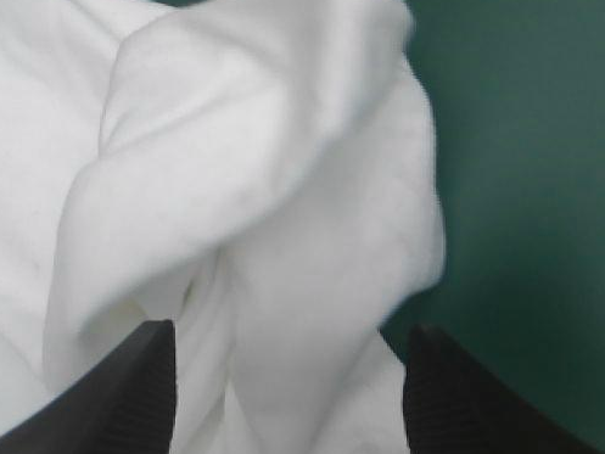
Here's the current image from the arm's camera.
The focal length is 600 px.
Query: Find the distance between point column 168, row 419 and point column 140, row 17. (in centimetres)
Result: 18 cm
Query: What distance is point column 168, row 419 from the camera at in centimetres?
Result: 12 cm
Query: How far is point column 139, row 385 away from point column 508, row 234 in centimetres?
Result: 13 cm
